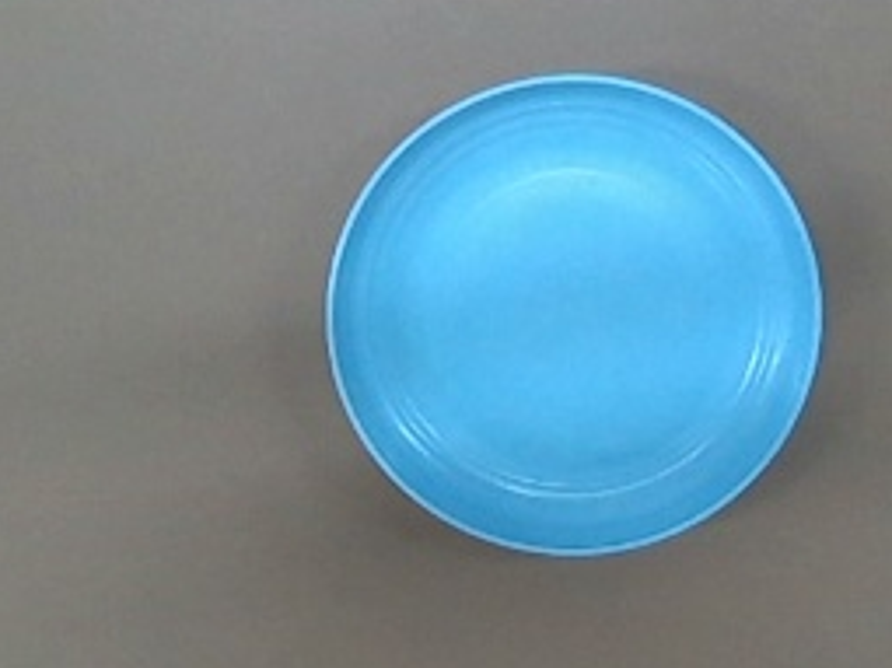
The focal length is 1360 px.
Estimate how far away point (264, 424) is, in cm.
57.5
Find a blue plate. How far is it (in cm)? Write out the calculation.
Pixel: (571, 281)
Endpoints: (327, 316), (820, 316)
Size in the image = 820 - 327 = 493 px
True size ≈ 19.6 cm
Depth = focal length · true size / size in the image = 1360 · 19.6 / 493 = 54.1 cm
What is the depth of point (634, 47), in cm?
54.2
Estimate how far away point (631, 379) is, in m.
0.56
